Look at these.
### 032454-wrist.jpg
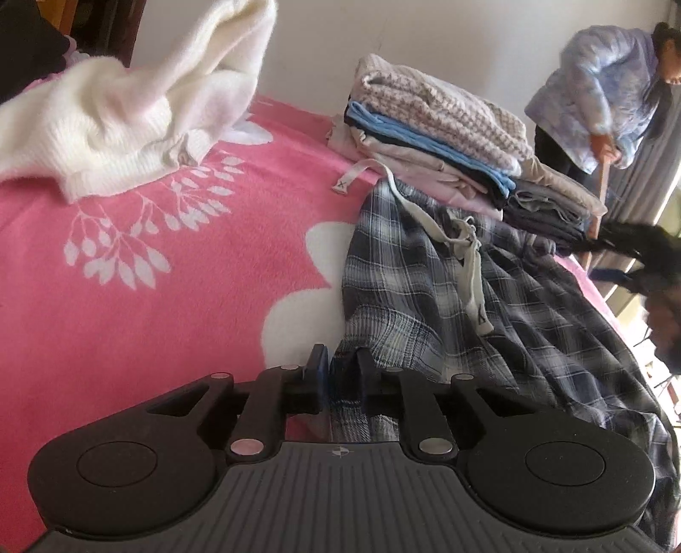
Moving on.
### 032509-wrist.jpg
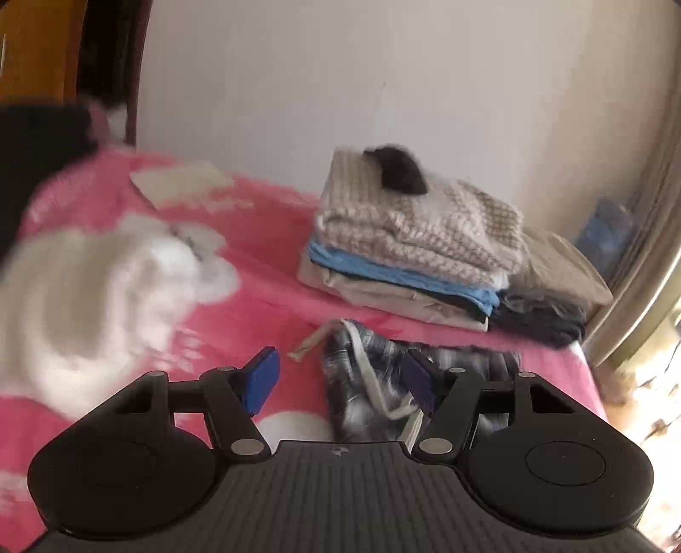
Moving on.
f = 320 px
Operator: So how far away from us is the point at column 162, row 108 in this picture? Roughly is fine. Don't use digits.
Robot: One hundred thirty centimetres.
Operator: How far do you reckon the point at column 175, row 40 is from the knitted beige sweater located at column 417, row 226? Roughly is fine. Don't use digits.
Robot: One hundred fifty-nine centimetres.
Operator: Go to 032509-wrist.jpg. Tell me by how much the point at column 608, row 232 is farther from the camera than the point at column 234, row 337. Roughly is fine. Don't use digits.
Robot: Seventy centimetres.
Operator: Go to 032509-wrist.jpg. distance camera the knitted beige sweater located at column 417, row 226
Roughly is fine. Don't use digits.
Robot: Thirty-seven centimetres.
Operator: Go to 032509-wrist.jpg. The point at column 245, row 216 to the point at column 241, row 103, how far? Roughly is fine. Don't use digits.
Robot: One hundred one centimetres.
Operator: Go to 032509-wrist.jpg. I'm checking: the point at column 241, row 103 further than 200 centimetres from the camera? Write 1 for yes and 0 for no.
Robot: 0
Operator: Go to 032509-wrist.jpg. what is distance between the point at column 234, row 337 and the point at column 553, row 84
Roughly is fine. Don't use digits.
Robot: One hundred forty-five centimetres.
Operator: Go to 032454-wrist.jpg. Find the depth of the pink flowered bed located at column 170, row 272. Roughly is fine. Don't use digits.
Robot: Sixteen centimetres.
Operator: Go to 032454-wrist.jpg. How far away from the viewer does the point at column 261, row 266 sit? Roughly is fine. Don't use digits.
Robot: Nineteen centimetres.
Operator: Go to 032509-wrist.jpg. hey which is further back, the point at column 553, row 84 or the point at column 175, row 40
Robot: The point at column 175, row 40.
